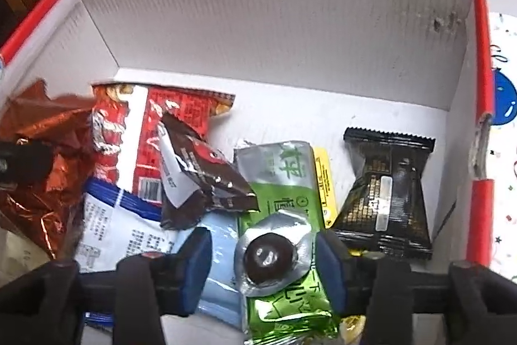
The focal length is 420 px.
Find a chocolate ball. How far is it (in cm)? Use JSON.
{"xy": [268, 255], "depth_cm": 19.2}
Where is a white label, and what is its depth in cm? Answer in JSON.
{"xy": [383, 210], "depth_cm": 21.2}
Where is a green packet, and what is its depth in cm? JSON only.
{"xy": [280, 173], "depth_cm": 22.8}
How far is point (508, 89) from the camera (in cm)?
27.2
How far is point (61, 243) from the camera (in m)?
0.200
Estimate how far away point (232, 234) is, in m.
0.224
